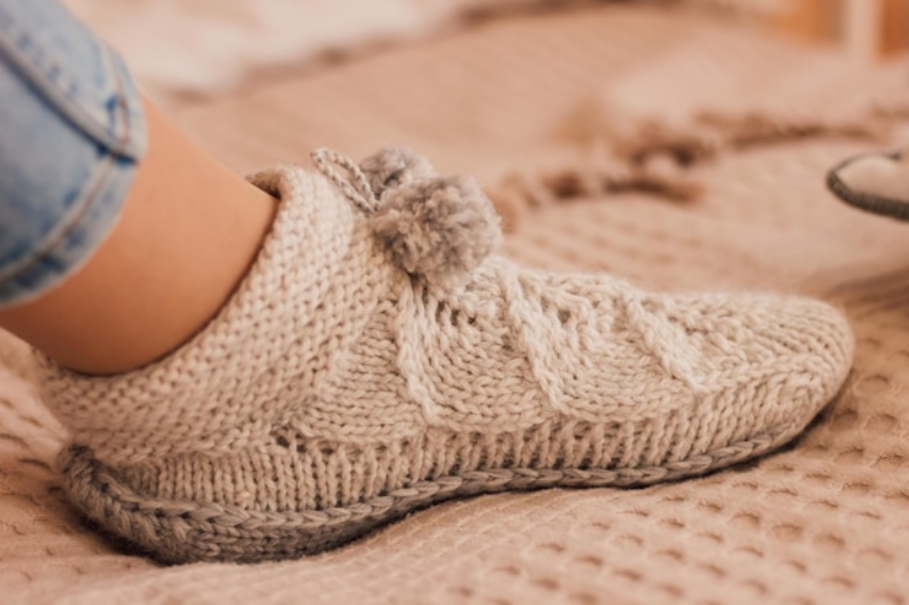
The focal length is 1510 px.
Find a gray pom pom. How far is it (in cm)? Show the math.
Position in the image: (437, 228)
Edge pixels: (371, 218), (501, 237)
Apparent span = √((501 - 371)² + (237 - 218)²) = 131 px
Real span ≈ 4.0 cm
Depth = focal length · real span / apparent span = 1510 · 4.0 / 131 = 46.1 cm
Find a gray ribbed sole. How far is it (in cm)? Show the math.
Position in the image: (346, 521)
Edge pixels: (96, 521), (793, 434)
Apparent span = √((793 - 96)² + (521 - 434)²) = 702 px
Real span ≈ 21.2 cm
Depth = focal length · real span / apparent span = 1510 · 21.2 / 702 = 45.6 cm
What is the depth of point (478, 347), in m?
0.467
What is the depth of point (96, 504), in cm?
45.5
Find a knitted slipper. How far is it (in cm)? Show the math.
Position in the image: (423, 380)
Edge pixels: (57, 415), (847, 334)
Apparent span = √((847 - 57)² + (415 - 334)²) = 794 px
Real span ≈ 24.2 cm
Depth = focal length · real span / apparent span = 1510 · 24.2 / 794 = 46.0 cm
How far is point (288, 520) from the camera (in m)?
0.455
